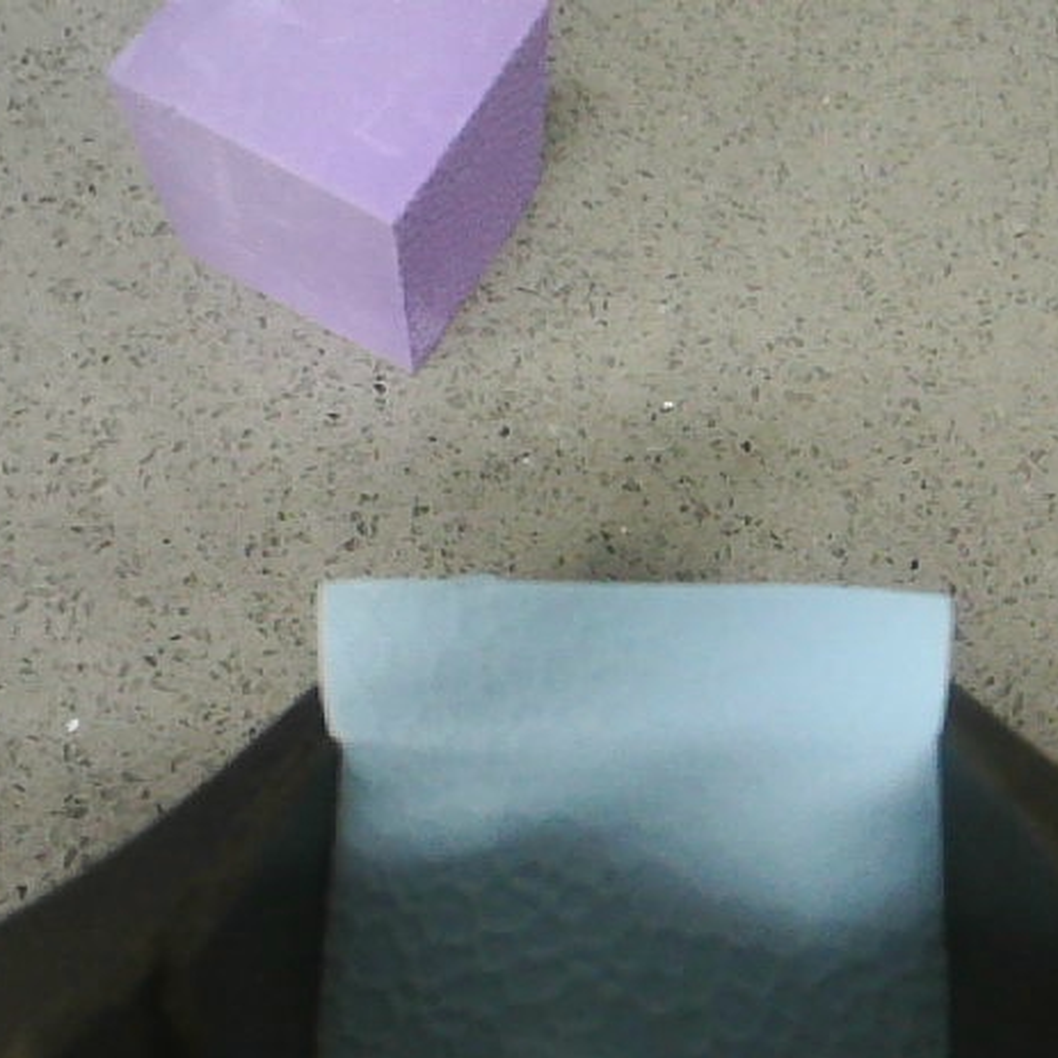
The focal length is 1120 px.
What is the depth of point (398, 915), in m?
0.10
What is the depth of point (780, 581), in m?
0.25
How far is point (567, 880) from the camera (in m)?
0.10
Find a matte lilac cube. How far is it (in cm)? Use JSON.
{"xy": [341, 149], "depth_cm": 20.0}
